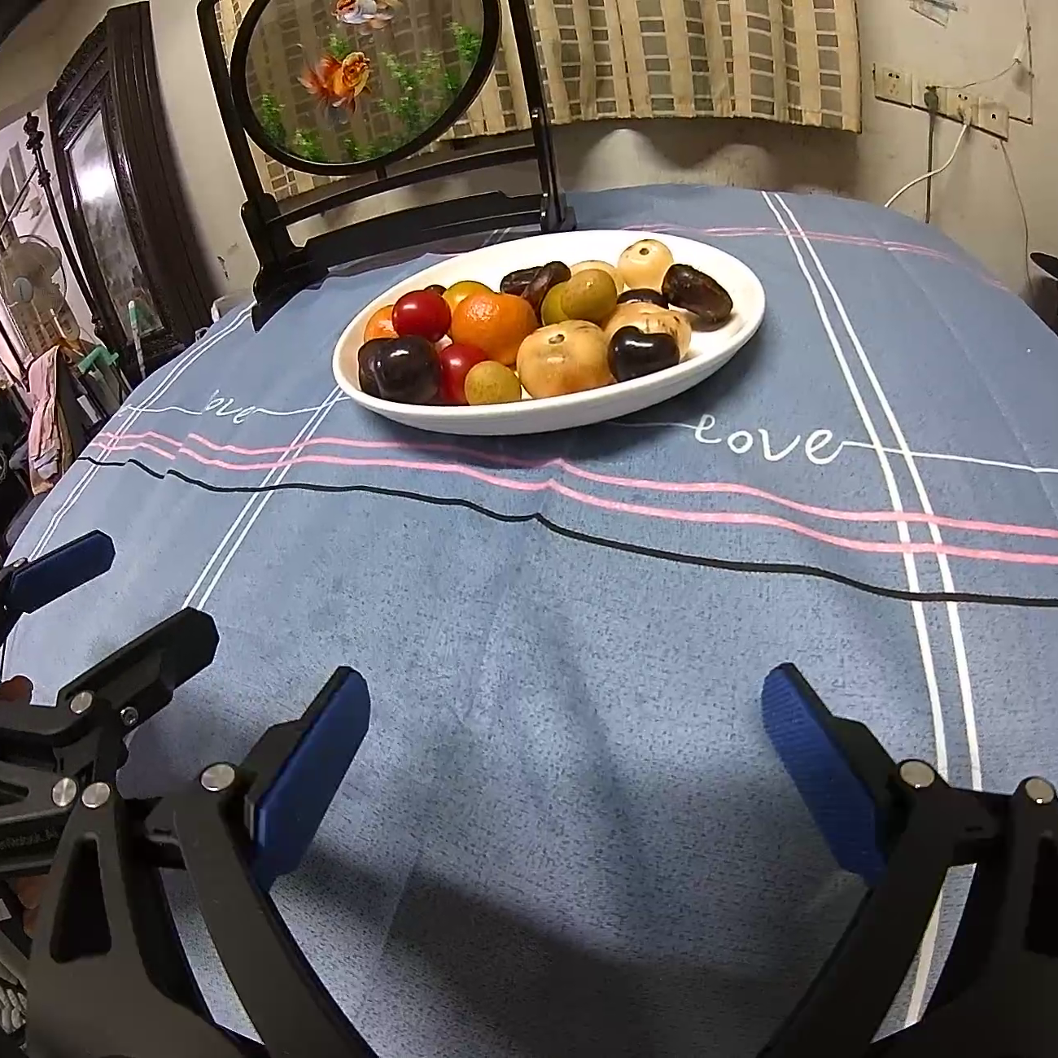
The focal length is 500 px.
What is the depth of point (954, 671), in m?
0.12
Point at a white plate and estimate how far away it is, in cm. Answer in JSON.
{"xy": [491, 262], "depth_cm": 34.7}
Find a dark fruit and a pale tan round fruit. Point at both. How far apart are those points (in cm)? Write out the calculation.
Dark fruit: at (686, 288), depth ≈ 24.3 cm
Pale tan round fruit: at (564, 358), depth ≈ 20.9 cm
Difference in the image plane ≈ 8.6 cm
Depth difference = 24.3 − 20.9 = 3.4 cm
Total distance = √(difference in the image plane² + depth difference²) = √(8.6² + 3.4²) = 9.2 cm
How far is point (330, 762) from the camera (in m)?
0.09
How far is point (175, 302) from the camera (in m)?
1.06
